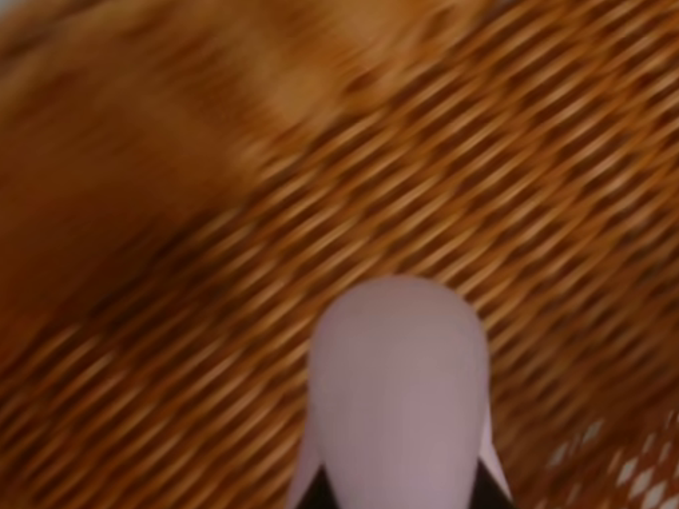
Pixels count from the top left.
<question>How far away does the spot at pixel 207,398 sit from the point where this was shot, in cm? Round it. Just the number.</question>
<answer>26</answer>
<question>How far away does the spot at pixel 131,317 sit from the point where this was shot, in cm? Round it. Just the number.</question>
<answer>26</answer>
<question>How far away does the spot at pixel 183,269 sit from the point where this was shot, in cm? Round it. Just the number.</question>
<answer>26</answer>
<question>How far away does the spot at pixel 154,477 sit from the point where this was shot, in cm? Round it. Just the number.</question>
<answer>26</answer>
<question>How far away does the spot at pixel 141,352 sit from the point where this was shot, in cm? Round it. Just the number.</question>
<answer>26</answer>
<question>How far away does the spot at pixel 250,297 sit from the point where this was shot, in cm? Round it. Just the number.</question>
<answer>26</answer>
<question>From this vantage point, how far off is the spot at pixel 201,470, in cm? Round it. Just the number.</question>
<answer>26</answer>
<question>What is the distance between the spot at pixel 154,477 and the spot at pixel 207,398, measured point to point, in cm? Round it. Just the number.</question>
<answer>3</answer>
